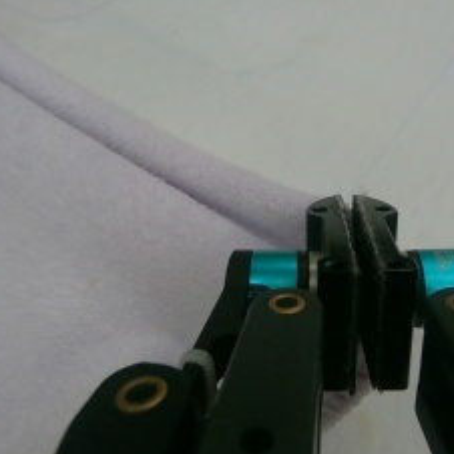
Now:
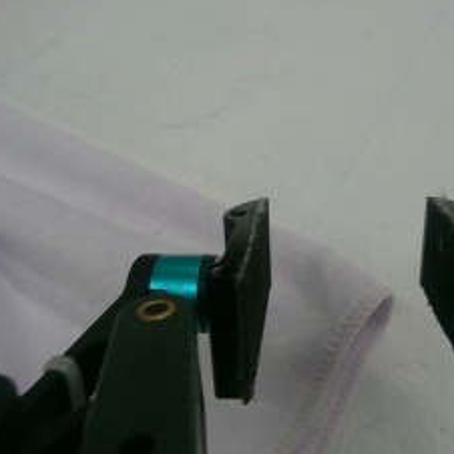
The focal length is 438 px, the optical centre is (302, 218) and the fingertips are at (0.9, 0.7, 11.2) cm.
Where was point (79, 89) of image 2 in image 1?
[153, 33]
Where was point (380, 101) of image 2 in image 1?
[436, 70]
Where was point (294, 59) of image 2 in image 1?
[356, 25]
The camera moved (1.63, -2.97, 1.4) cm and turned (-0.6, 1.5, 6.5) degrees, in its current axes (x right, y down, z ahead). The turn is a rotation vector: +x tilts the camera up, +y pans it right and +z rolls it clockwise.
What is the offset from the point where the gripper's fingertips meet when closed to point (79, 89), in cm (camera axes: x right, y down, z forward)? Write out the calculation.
In image 1: (153, 33)
Lens distortion: small
With the camera's turn undone = (153, 33) rotated by (0.6, -1.5, -6.5) degrees = (119, 45)
Shift in y = 45 − 89 = -44 px
Pixels from centre = 45 − 218 = -173 px
Depth = (focal length × move down − pixels from centre × move ahead) ÷ shift = (438 × (-2.97) − (-173) × 1.4) ÷ (-44) = (-1300.86 − (-242.2)) ÷ (-44) = -1058.66 ÷ (-44) = 24.1 cm
Right of the camera ≈ -12.4 cm
Down from the camera ≈ -7.2 cm
Offset = (right, down, depth) − fingertips = (-12.4, -7.2, 24.1) − (0.9, 0.7, 11.2) = (-13.3, -7.9, 12.9) cm
Between the fingers? no
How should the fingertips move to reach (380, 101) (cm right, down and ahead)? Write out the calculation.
In image 1: (436, 70)
Lens distortion: small
With the camera's turn undone = (436, 70) rotated by (0.6, -1.5, -6.5) degrees = (406, 52)
Shift in y = 52 − 101 = -49 px
Pixels from centre = 52 − 218 = -166 px
Depth = (focal length × move down − pixels from centre × move ahead) ÷ shift = (438 × (-2.97) − (-166) × 1.4) ÷ (-49) = (-1300.86 − (-232.4)) ÷ (-49) = -1068.46 ÷ (-49) = 21.8 cm
Right of the camera = (x − centre x) × depth ÷ focal length = (380 − 302) × 21.8 ÷ 438 = 3.9 cm
Down from the camera = (y − centre y) × depth ÷ focal length = (101 − 218) × 21.8 ÷ 438 = -5.8 cm
Offset = (right, down, depth) − fingertips = (3.9, -5.8, 21.8) − (0.9, 0.7, 11.2) = (3.0, -6.5, 10.6) cm
Between the fingers? no
